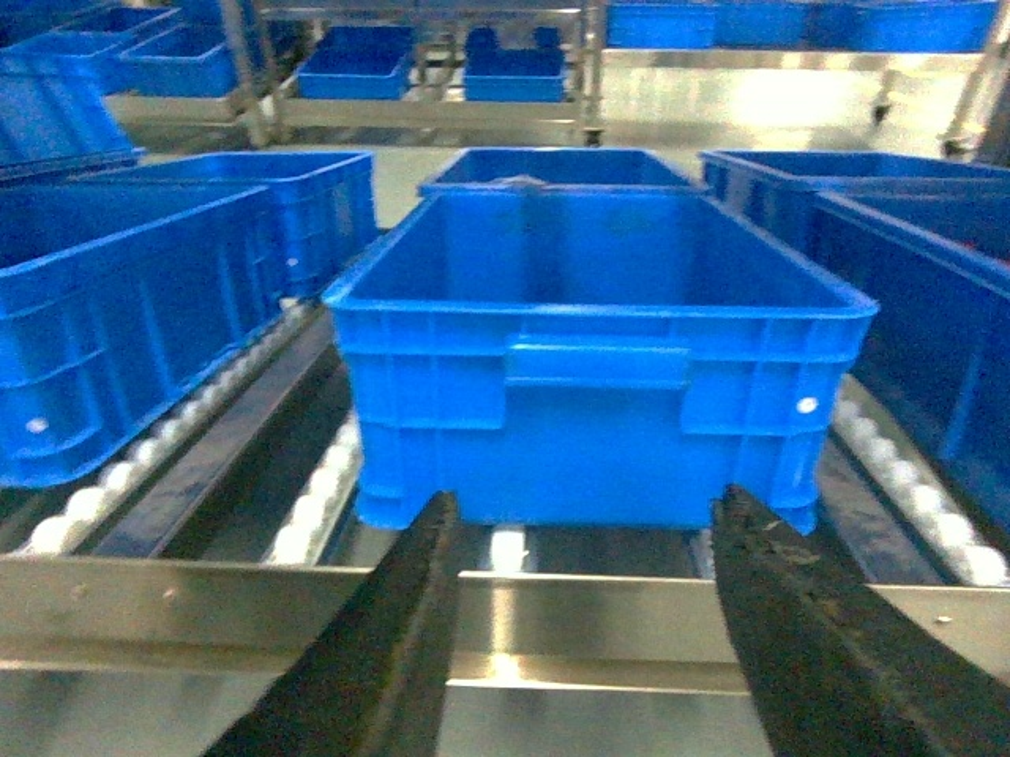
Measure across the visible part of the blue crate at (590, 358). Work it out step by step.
Physical size ≈ 29.3 cm
Edge pixels: (346, 358), (852, 360)
Size in pixels = √((852 - 346)² + (360 - 358)²) = 506 px
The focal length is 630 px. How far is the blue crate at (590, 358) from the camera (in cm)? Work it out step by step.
Depth = focal length × physical size / size in pixels = 630 × 29.3 / 506 = 36.5 cm
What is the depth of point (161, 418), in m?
0.603
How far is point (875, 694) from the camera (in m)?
0.063
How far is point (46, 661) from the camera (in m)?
0.407
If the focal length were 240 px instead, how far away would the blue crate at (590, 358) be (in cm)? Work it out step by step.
Depth = focal length × physical size / size in pixels = 240 × 29.3 / 506 = 13.9 cm
